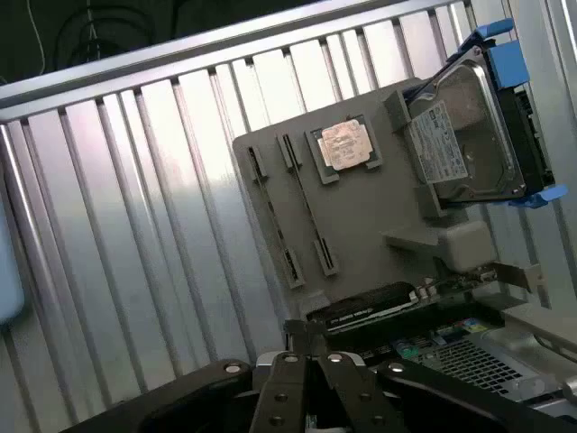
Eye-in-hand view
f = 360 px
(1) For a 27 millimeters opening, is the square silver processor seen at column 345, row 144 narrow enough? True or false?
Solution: False.
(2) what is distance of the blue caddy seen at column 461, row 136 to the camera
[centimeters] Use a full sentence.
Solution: The blue caddy seen at column 461, row 136 is at a depth of 26.0 centimeters.
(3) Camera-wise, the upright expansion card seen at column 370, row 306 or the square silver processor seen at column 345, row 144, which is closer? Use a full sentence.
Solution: Between the upright expansion card seen at column 370, row 306 and the square silver processor seen at column 345, row 144, the lens is nearest to the upright expansion card.
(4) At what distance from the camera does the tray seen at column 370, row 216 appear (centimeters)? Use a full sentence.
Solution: Along the camera's viewing axis, the tray seen at column 370, row 216 is 35.9 centimeters out.
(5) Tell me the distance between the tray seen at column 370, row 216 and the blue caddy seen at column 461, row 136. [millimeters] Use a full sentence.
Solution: The segment joining the tray seen at column 370, row 216 and the blue caddy seen at column 461, row 136 has a length of 124 millimeters.
